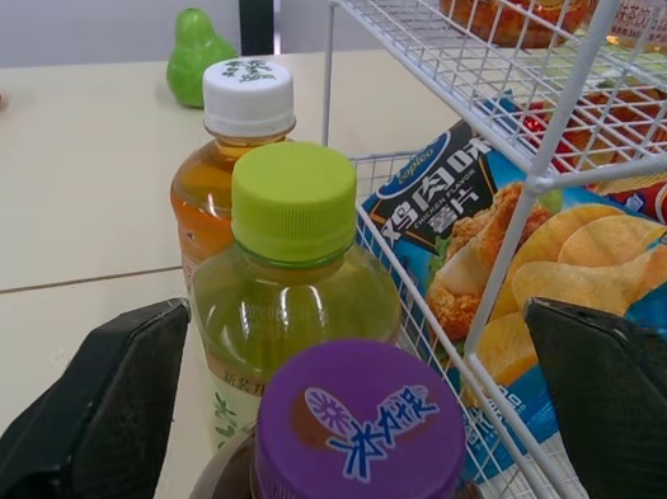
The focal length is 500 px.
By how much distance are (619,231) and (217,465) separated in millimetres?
178

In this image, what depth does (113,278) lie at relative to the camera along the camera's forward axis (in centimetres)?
30.4

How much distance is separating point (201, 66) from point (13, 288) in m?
0.275

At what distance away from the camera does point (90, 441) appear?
0.192 ft

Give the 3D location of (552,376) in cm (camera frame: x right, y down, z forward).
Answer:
(4.1, 2.4, 9.3)

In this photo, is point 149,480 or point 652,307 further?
point 652,307

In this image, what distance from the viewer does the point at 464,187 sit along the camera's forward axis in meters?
0.242

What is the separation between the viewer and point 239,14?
73.7 centimetres

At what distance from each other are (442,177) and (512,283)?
0.210ft

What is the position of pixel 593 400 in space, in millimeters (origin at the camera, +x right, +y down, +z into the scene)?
(41, 24, 79)

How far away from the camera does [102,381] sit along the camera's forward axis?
65mm

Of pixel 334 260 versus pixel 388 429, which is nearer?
pixel 388 429

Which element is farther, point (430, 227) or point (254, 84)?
point (430, 227)

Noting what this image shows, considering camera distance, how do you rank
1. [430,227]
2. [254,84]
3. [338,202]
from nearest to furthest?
1. [338,202]
2. [254,84]
3. [430,227]

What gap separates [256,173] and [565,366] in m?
0.076

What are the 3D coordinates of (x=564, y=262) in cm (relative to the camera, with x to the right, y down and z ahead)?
(9.5, 0.5, 20.8)

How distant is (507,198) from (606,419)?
0.513 ft

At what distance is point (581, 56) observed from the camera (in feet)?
0.360

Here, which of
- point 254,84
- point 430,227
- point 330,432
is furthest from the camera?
point 430,227

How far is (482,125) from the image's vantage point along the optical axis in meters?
0.148

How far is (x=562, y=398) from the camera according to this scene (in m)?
0.088

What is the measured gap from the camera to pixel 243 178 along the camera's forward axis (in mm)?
116
